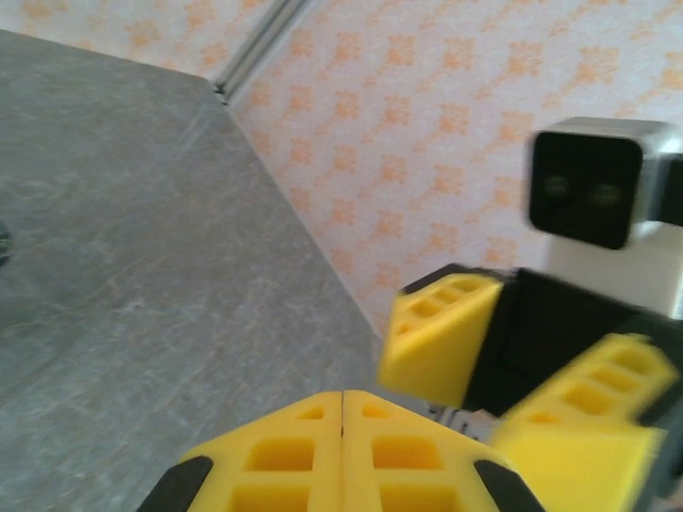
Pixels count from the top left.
How much farther away does the point at column 469, row 155 sit than the point at column 159, row 236?
1. 0.17 m 2. 0.11 m
1. 0.17 m
